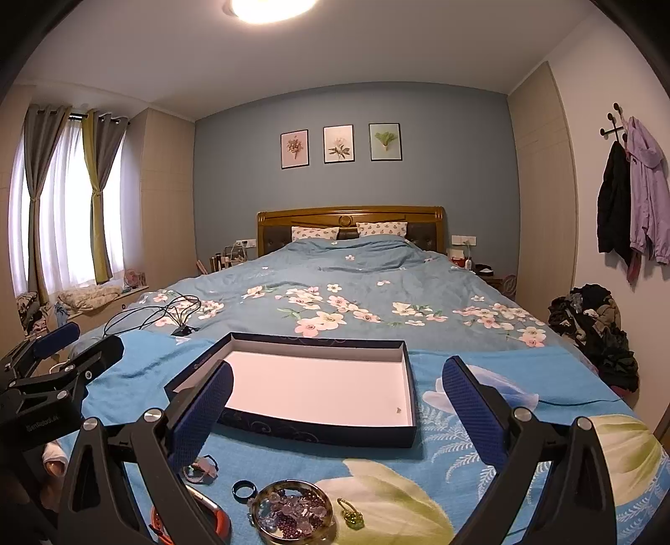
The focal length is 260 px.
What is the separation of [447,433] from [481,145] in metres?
2.658

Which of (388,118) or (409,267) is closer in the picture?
(409,267)

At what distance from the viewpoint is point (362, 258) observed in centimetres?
184.5

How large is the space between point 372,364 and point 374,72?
2624 millimetres

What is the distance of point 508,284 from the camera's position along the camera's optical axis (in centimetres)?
216.4

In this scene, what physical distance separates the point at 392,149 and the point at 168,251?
252.8cm

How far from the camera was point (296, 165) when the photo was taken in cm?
233.4

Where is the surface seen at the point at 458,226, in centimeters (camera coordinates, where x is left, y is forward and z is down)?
(-115.9, 219.3, -61.1)

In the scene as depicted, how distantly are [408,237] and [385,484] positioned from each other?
215.2 centimetres

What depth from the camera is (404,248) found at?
6.248 ft

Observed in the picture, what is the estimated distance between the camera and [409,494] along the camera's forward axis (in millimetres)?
158

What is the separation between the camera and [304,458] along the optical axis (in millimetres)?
207

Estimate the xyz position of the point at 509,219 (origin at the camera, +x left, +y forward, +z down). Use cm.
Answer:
(-171.7, 205.7, -70.9)

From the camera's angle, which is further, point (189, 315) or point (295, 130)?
point (295, 130)

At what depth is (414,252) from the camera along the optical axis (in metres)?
1.866

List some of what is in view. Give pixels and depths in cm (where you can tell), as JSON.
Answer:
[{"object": "green charm", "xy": [350, 512]}, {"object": "dark ring", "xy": [244, 489]}, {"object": "empty box", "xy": [318, 388], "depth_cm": 32.4}]

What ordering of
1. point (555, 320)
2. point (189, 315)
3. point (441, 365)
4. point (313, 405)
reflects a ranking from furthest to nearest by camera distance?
point (555, 320)
point (189, 315)
point (441, 365)
point (313, 405)

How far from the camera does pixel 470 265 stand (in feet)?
7.023
